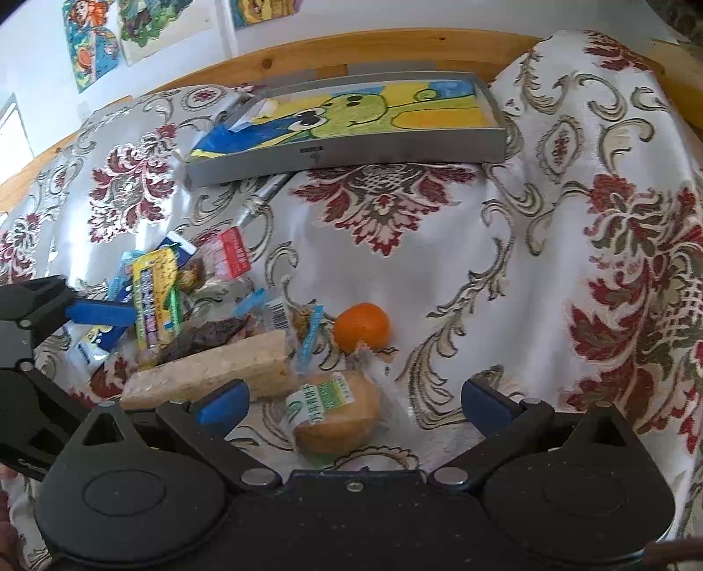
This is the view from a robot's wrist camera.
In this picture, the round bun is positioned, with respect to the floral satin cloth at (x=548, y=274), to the left.
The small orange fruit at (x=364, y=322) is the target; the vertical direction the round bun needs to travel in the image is up.
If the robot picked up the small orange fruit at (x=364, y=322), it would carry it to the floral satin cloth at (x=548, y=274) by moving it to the right in the frame.
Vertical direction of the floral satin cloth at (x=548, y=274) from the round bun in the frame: up
